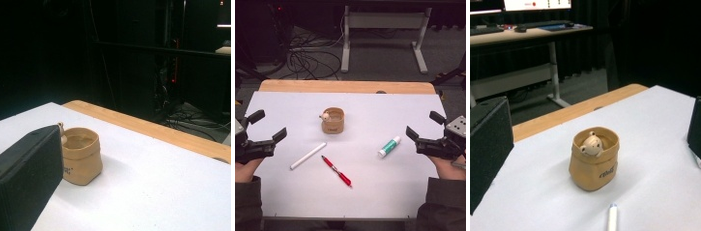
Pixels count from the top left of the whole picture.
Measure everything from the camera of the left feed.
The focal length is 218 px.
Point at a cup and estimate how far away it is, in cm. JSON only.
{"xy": [81, 154], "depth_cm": 34.8}
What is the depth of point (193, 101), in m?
2.157
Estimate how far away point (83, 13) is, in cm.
142.3
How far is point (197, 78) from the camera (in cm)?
202.2
